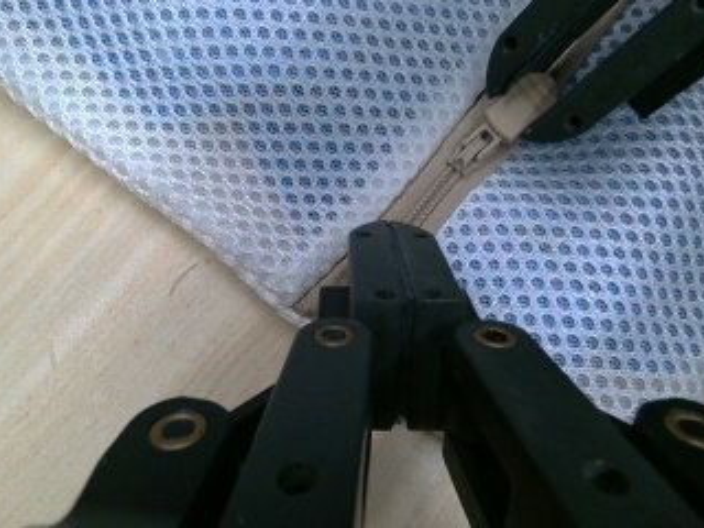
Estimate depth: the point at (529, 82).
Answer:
0.11 metres, roughly.
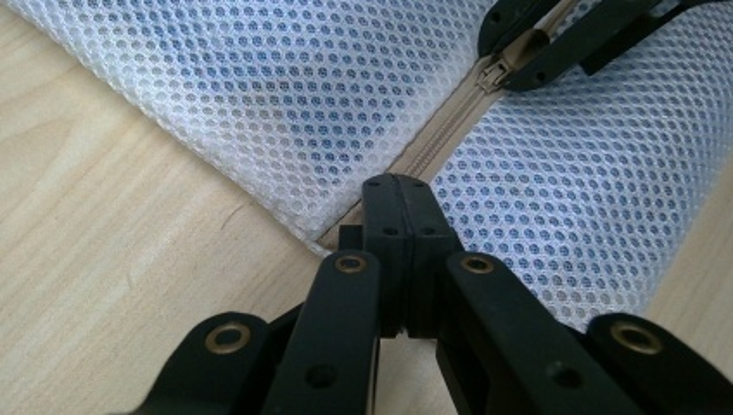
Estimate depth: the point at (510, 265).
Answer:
0.10 metres, roughly.
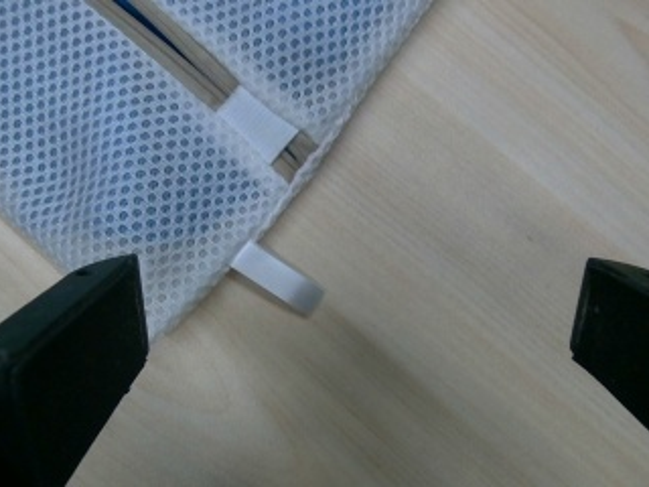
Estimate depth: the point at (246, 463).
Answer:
0.15 metres, roughly.
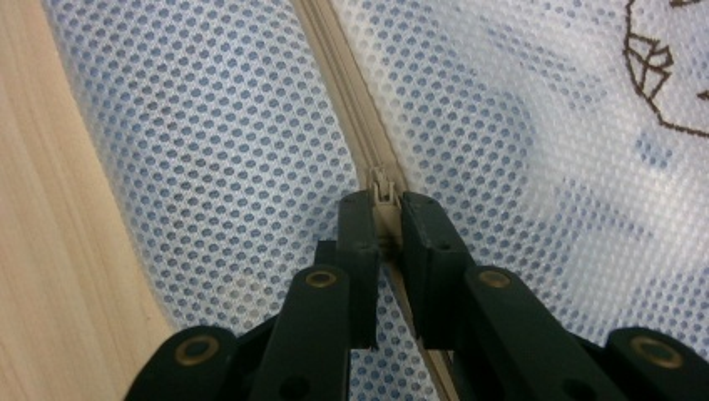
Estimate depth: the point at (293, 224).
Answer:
0.10 metres, roughly.
